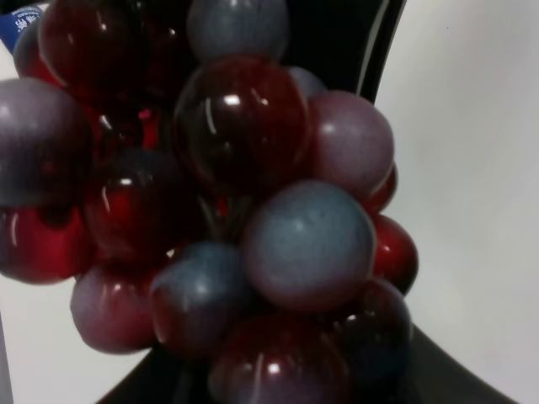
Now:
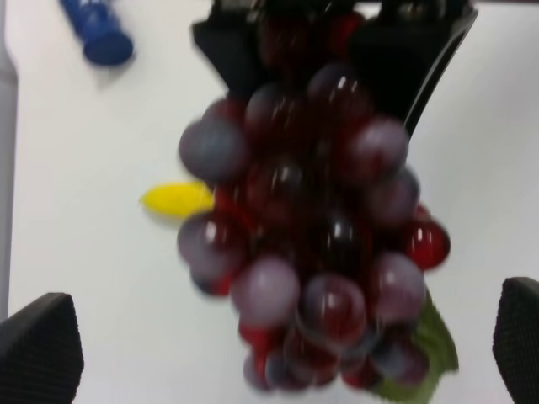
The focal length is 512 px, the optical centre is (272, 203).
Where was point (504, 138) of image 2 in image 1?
[484, 98]
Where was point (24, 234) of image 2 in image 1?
[10, 296]
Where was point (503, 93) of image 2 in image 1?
[473, 50]
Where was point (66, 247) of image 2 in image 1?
[54, 301]
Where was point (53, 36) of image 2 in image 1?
out of view
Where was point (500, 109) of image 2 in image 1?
[474, 69]
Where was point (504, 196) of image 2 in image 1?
[497, 159]
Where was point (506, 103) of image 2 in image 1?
[479, 61]
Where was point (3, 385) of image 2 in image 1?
on the gripper
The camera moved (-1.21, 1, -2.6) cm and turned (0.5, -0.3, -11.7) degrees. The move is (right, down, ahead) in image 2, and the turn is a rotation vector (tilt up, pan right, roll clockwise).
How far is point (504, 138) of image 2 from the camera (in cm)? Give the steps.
Same point in image 1: (484, 98)
Lens distortion: small
Corrected for the turn = (484, 98) rotated by (-0.5, 0.3, 11.7) degrees = (503, 148)
Parallax in y = 148 − 138 = 10 px
Pixels from centre = 148 − 203 = -55 px
Depth = (focal length × move down − pixels from centre × move ahead) ÷ parallax = (512 × 1 − (-55) × (-2.6)) ÷ 10 = (512 − 143) ÷ 10 = 369 ÷ 10 = 36.9 cm
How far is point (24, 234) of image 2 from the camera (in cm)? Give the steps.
Same point in image 1: (10, 296)
Lens distortion: small
Corrected for the turn = (10, 296) rotated by (-0.5, 0.3, 11.7) degrees = (-1, 246)
Parallax in x = -1 − 24 = -25 px
Pixels from centre = -1 − 272 = -273 px
Depth = (focal length × move right − pixels from centre × move ahead) ÷ parallax = (512 × (-1.21) − (-273) × (-2.6)) ÷ (-25) = (-619.52 − 709.8) ÷ (-25) = -1329.32 ÷ (-25) = 53.2 cm
